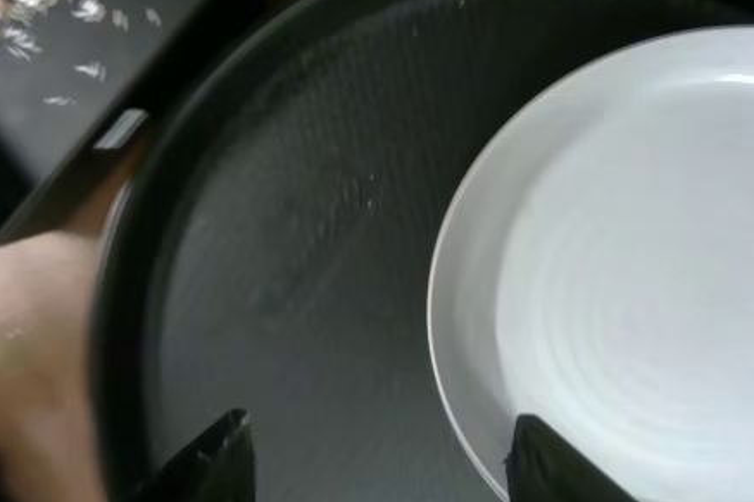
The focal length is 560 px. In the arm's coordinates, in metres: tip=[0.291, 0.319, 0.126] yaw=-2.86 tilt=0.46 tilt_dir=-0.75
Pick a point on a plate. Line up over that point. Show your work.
Plate: pixel (684, 271)
Going straight down, the gripper lands at: (457, 313)
Offset right in the image ≈ 0.079 m
Offset up in the image ≈ 0.019 m
Image right, in the arm's axes = (cos(yaw), sin(yaw)) = (cos(-2.86), sin(-2.86)) = (-0.961, -0.278)
Image up, in the arm's axes = (-sin(yaw), cos(yaw)) = (0.278, -0.961)
Move = offset right · image right + offset up · image up = 0.079 · (-0.961, -0.278) + 0.019 · (0.278, -0.961) = (-0.071, -0.040) m
Target = tip + move = (0.291, 0.319) + (-0.071, -0.040) = (0.220, 0.279) m
Distance to move = √((-0.071)² + (-0.040)²) = 0.081 m
Lined up before moving (within 0.02 m)? 0.081 ≥ 0.02, so no
